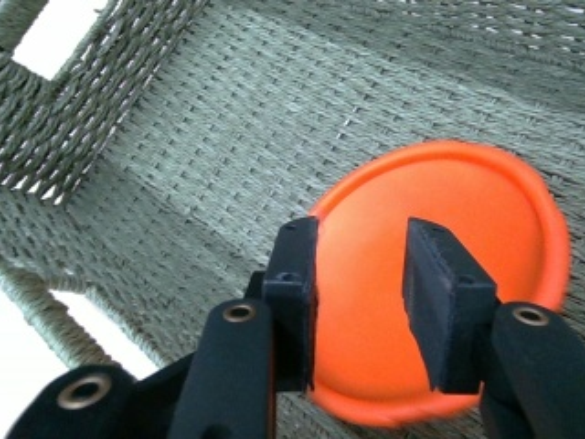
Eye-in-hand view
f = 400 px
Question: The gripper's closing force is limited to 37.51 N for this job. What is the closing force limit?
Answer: 37.51 N

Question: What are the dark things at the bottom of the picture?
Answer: The gripper's fingers

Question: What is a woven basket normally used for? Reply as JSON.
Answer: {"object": "woven basket", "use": "holding, storing or carrying items"}

Question: Looking at this photo, what's the depth of the basket floor at (236, 138)?
Answer: 29.9 cm

Question: Check whether the distance from the camera to the spot at pixel (245, 278) is below 10 cm. Reply YES or NO.
Answer: NO

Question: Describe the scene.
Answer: A black two-fingered gripper is reaching into a grey-green woven basket. A round orange disc with a raised rim lies in the basket, partly hidden behind the gripper's fingers. Bright white shows through openings in the basket's sides.

